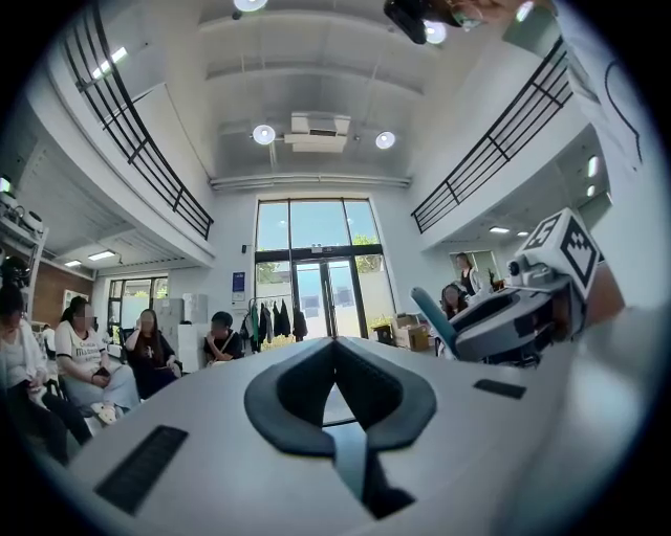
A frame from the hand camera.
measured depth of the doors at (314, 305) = 3.0 m.
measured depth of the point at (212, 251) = 2.6 m.
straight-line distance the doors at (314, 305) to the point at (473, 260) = 4.8 m.
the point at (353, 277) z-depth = 3.3 m.
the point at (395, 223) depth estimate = 3.6 m.
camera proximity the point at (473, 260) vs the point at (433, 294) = The point at (433, 294).
